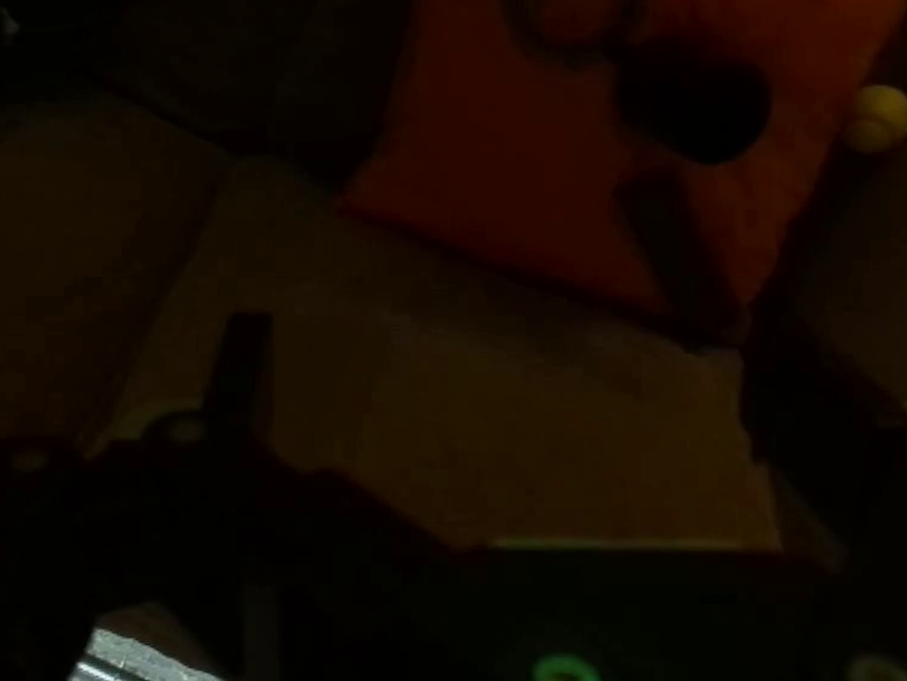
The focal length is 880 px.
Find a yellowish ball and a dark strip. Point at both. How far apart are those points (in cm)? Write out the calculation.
Yellowish ball: pixel (883, 118), depth ≈ 78.2 cm
Dark strip: pixel (677, 249), depth ≈ 82.0 cm
Offset in the image plane ≈ 20.4 cm
Depth offset = 82.0 - 78.2 = 3.8 cm
Total distance = √(offset in the image plane² + depth offset²) = √(20.4² + 3.8²) = 20.8 cm
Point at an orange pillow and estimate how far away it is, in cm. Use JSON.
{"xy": [495, 129], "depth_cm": 80.9}
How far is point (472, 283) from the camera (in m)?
0.885
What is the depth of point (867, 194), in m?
0.823
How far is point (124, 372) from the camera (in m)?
0.793
